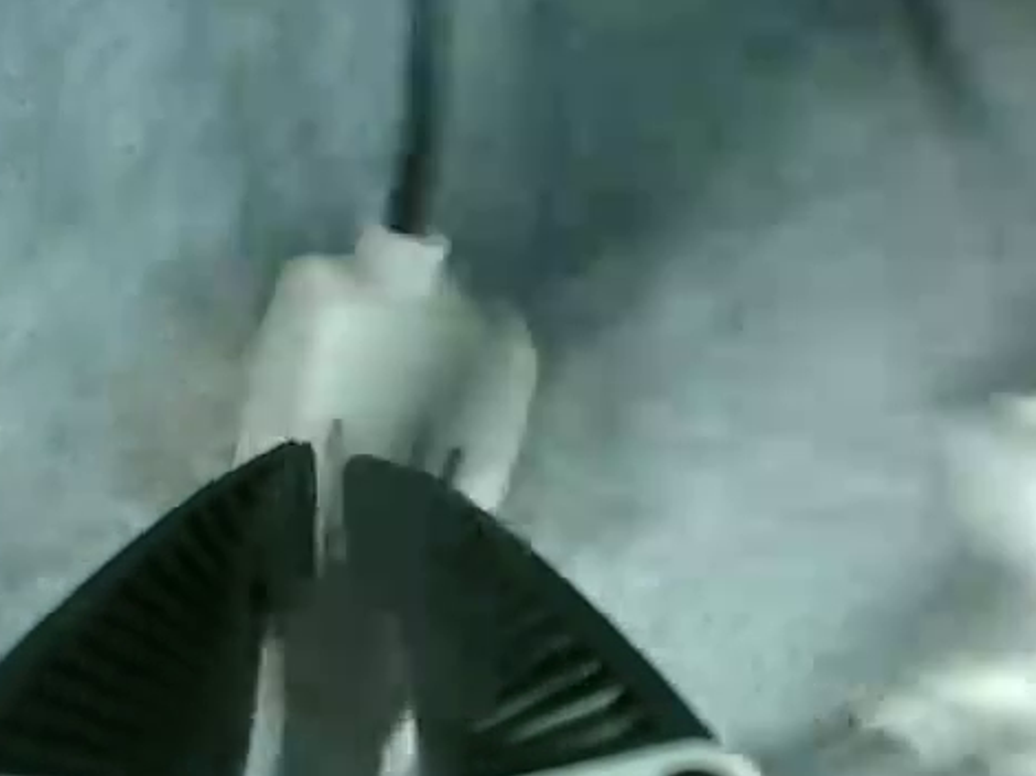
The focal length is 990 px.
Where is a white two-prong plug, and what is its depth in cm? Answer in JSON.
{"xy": [386, 347], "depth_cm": 10.7}
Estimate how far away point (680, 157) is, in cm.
10.6
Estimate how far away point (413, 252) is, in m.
0.106
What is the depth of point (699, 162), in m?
0.107
